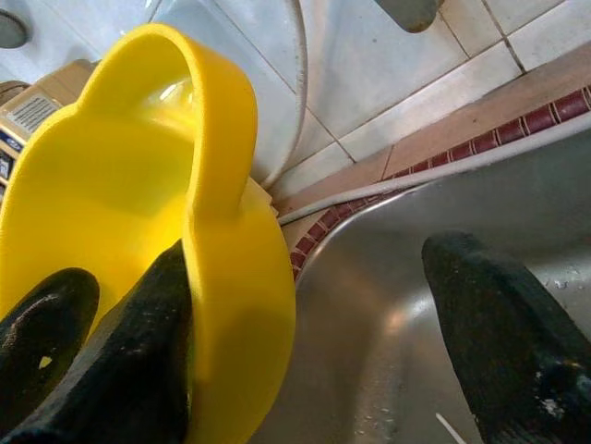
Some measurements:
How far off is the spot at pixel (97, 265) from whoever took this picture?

0.137 m

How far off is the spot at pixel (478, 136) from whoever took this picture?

0.292 m

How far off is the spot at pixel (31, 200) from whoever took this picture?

0.120 m

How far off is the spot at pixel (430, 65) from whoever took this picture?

0.327 m

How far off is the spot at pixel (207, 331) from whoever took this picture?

0.067 m

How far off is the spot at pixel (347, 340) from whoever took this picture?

0.383 m

